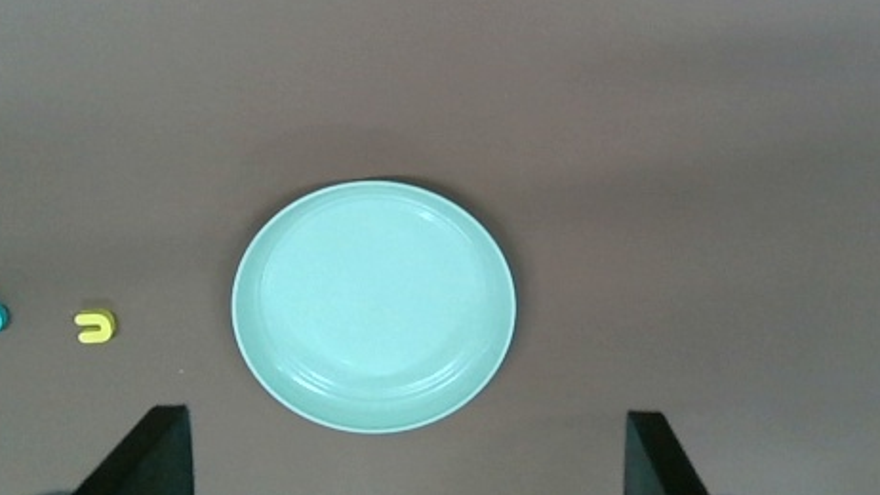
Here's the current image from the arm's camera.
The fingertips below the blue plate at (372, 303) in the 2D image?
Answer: Yes.
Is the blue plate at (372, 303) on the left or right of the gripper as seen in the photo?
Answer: Left, no doubt.
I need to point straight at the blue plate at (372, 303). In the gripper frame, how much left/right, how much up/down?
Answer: It's 5.2 cm left and 8.8 cm down.
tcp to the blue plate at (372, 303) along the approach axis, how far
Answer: 36.6 cm in the pointing direction.
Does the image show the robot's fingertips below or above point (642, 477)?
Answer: In the image, the robot's fingertips are above point (642, 477).
